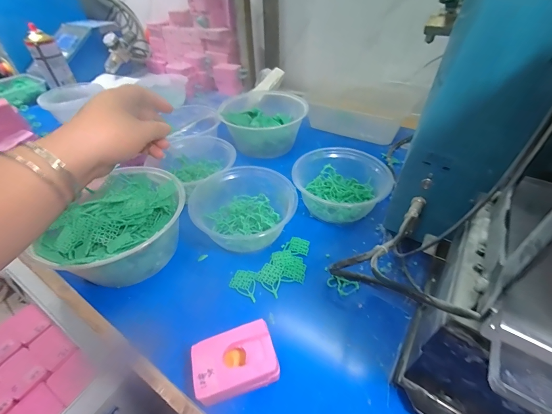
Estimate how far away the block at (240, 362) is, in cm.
24.3
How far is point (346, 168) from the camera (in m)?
0.375
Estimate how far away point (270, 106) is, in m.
0.520
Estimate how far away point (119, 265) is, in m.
0.298
